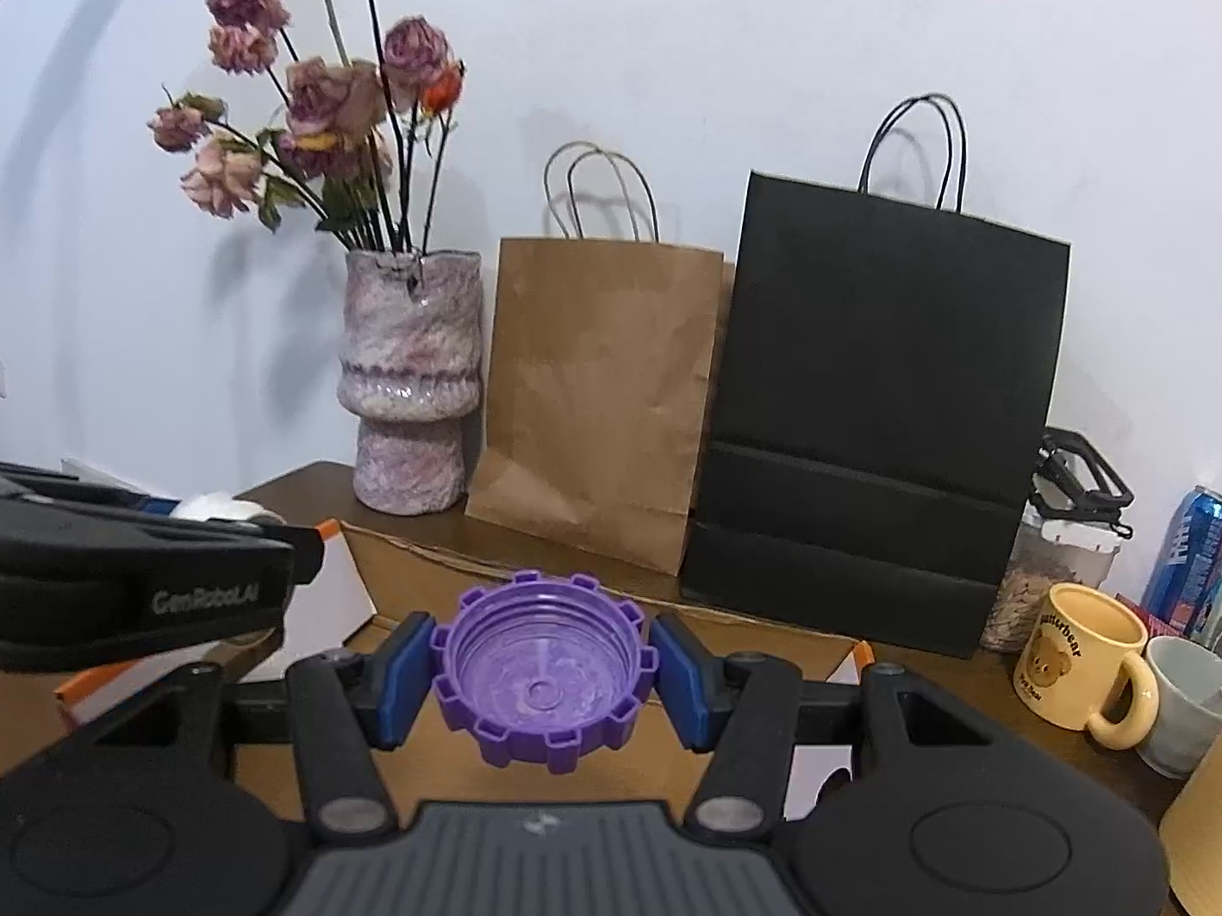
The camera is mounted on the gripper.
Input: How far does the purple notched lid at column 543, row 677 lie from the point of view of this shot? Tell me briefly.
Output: The purple notched lid at column 543, row 677 is at a depth of 14.3 centimeters.
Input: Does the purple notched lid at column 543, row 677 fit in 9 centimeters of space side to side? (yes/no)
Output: yes
